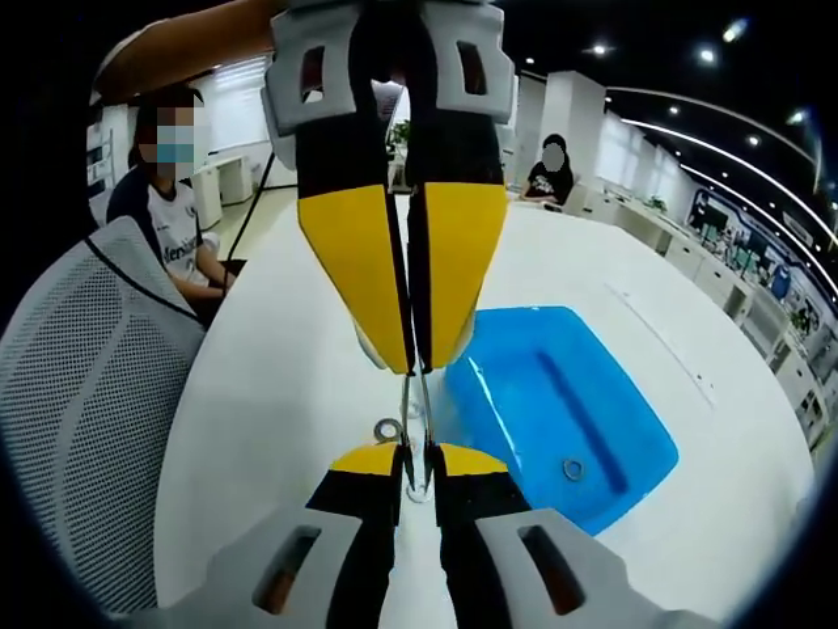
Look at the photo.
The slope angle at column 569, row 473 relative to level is 0 deg.
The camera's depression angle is 37 deg.
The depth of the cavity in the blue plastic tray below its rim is 48 mm.
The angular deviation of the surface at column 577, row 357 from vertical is 6 deg.
